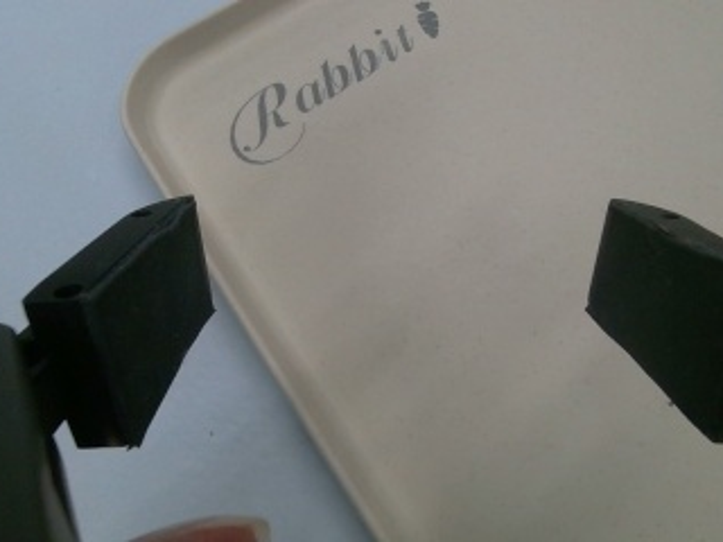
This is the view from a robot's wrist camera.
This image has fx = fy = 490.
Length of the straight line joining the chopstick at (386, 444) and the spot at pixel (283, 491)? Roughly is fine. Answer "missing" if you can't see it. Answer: missing
